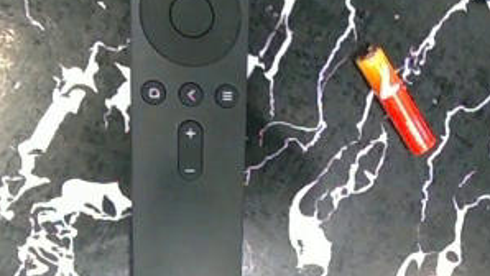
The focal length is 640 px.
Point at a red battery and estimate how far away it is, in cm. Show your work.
Location: (375, 63)
Edges: (366, 51), (427, 150)
Size in the image = √((427 − 366)² + (150 − 51)²) = 116 px
Physical size ≈ 4.5 cm
Distance = focal length × physical size / size in the image = 640 × 4.5 / 116 = 24.8 cm
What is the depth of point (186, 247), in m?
0.226
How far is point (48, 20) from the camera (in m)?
0.205
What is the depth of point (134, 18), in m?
0.201
